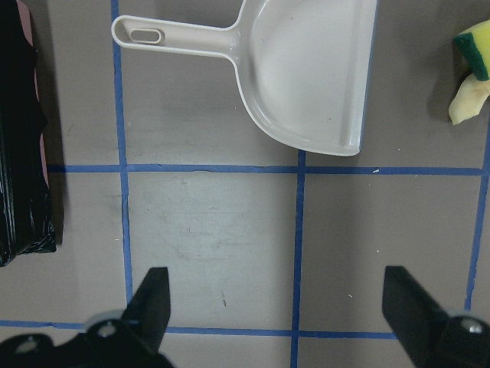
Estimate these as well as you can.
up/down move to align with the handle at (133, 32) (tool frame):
14.5 centimetres up
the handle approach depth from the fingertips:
23.1 centimetres
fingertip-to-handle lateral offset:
13.5 centimetres left
